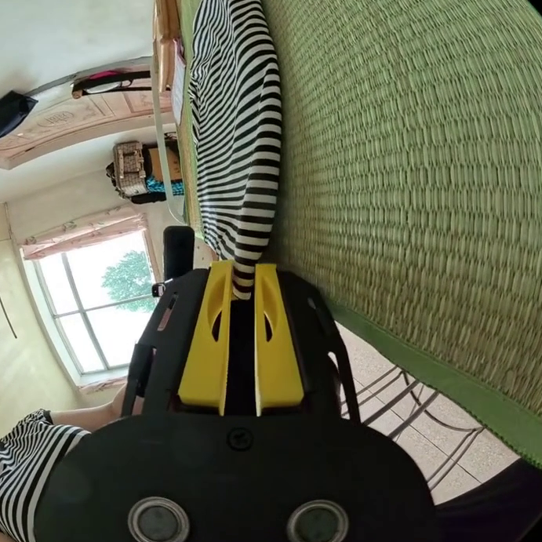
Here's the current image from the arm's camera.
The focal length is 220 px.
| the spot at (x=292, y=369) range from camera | 6.9cm |
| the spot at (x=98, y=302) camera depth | 306.3cm |
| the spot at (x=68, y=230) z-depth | 234.1cm |
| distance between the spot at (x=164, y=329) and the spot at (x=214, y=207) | 33.4cm |
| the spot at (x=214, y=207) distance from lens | 37.4cm |
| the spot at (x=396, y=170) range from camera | 8.6cm |
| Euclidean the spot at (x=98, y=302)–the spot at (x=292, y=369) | 427.3cm |
